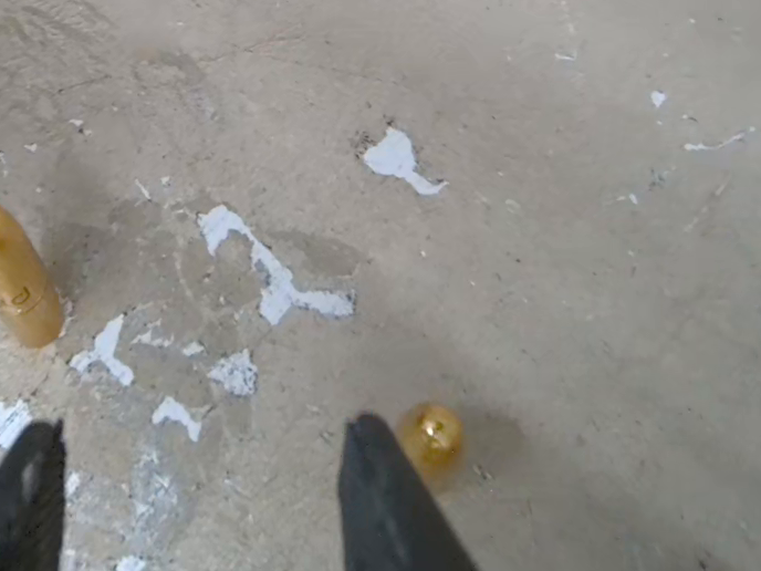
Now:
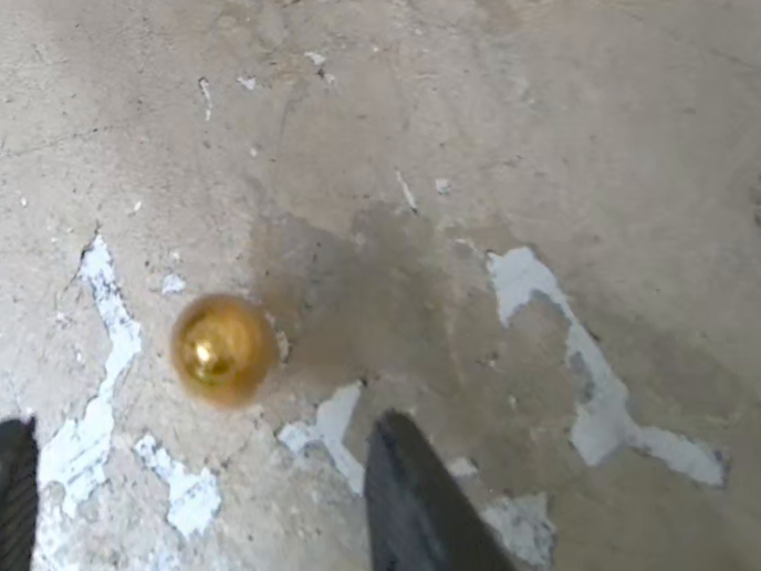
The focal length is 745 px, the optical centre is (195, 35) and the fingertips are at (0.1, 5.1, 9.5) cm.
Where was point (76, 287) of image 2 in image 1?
out of view
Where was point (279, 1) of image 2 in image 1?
[49, 92]
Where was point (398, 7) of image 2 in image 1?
[128, 80]
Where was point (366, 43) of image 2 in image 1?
[109, 107]
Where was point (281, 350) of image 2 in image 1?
[67, 309]
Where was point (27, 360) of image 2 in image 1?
out of view
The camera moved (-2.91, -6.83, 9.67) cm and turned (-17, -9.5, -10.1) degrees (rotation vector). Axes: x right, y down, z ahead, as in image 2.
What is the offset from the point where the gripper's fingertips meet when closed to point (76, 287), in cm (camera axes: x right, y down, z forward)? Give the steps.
In image 1: out of view, so can't triangulate
Estimated depth ≈ 19.3 cm
Right of the camera ≈ -3.1 cm
Down from the camera ≈ 6.1 cm
Offset = (right, down, depth) - fingertips = (-3.1, 6.1, 19.3) - (0.1, 5.1, 9.5) = (-3.2, 1.0, 9.8) cm
Between the fingers? no
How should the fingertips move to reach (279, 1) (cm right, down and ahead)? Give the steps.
In image 1: (49, 92)
Lens distortion: small
Corrected for the turn = (49, 92) rotated by (17, 9.5, 10.1) degrees = (185, -146)
Parallax in y = -146 - 1 = -147 px
Pixels from centre = -146 - 35 = -181 px
Depth = (focal length * move down - pixels from centre * move ahead) / parallax = (745 * (-6.83) - (-181) * 9.67) / (-147) = (-5088.35 - (-1750.27)) / (-147) = -3338.08 / (-147) = 22.7 cm
Right of the camera = (x - centre x) * depth / focal length = (279 - 195) * 22.7 / 745 = 2.6 cm
Down from the camera = (y - centre y) * depth / focal length = (1 - 35) * 22.7 / 745 = -1.0 cm
Offset = (right, down, depth) - fingertips = (2.6, -1.0, 22.7) - (0.1, 5.1, 9.5) = (2.5, -6.1, 13.2) cm
Between the fingers? no
